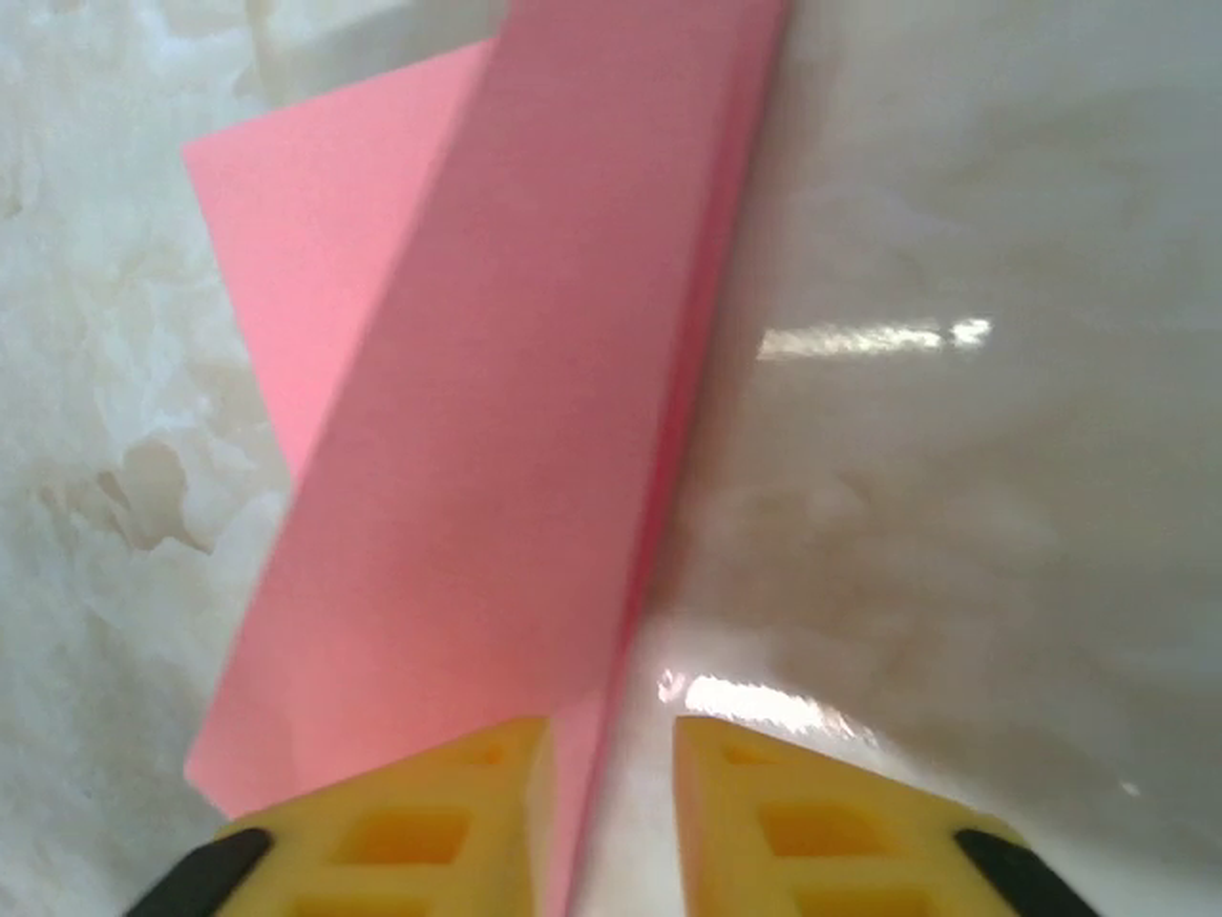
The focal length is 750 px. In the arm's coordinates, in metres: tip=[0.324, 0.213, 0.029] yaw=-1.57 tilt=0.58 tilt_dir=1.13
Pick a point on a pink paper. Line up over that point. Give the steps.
Pink paper: at (455, 574)
Going straight down, the gripper lands at: (681, 686)
Error right in the picture ≈ -0.039 m
Error up in the picture ≈ 0.011 m
Picture right, in the arm's axes = (cos(yaw), sin(yaw)) = (cos(-1.57), sin(-1.57)) = (0.001, -1.000)
Picture up, in the arm's axes = (-sin(yaw), cos(yaw)) = (1.000, 0.001)
Move = error right × picture right + error up × picture up = -0.039 × (0.001, -1.000) + 0.011 × (1.000, 0.001) = (0.011, 0.039) m
New position = tip + move = (0.324, 0.213) + (0.011, 0.039) = (0.335, 0.252) m
Distance to move = √(0.011² + 0.039²) = 0.041 m
Lined up already (within 0.02 m)? 0.041 ≥ 0.02, so no
